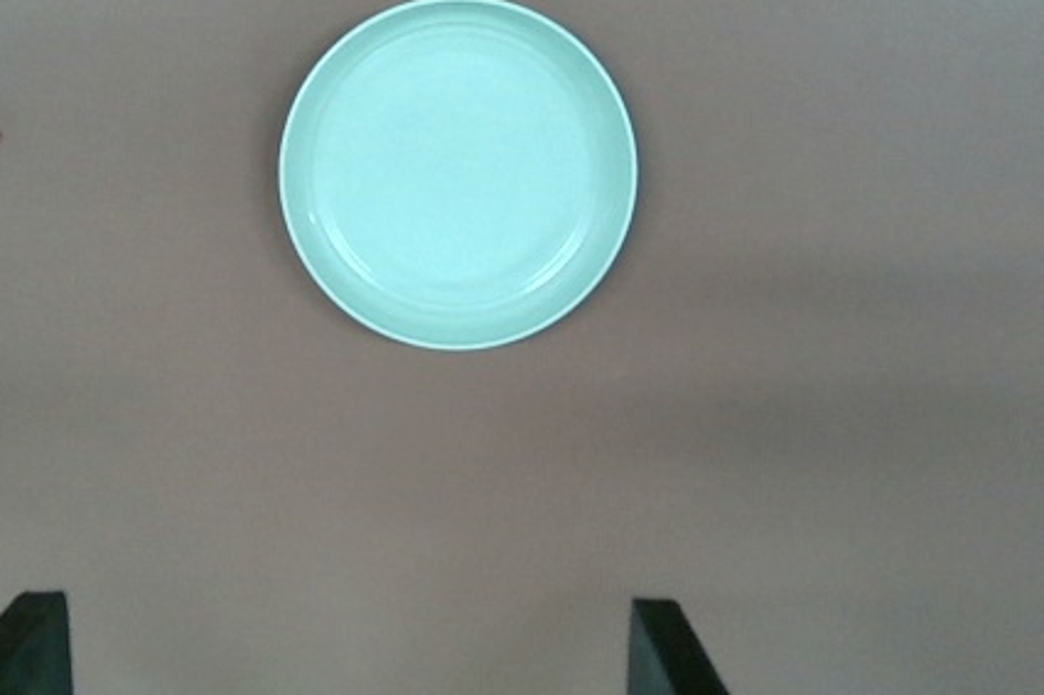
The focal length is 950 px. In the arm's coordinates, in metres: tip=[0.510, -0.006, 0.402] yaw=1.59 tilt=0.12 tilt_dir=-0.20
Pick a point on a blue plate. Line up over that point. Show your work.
Blue plate: pixel (455, 158)
Going straight down, the gripper lands at: (413, 218)
Offset right in the image ≈ 0.024 m
Offset up in the image ≈ 0.035 m
Image right, in the arm's axes = (cos(yaw), sin(yaw)) = (cos(1.59), sin(1.59)) = (-0.019, 1.000)
Image up, in the arm's axes = (-sin(yaw), cos(yaw)) = (-1.000, -0.019)
Move = offset right * image right + offset up * image up = 0.024 * (-0.019, 1.000) + 0.035 * (-1.000, -0.019) = (-0.035, 0.023) m
New position = tip + move = (0.510, -0.006) + (-0.035, 0.023) = (0.475, 0.017) m
Length of the move = sqrt((-0.035)^2 + 0.023^2) = 0.042 m
Lined up already (within 0.02 m)? 0.042 >= 0.02, so no
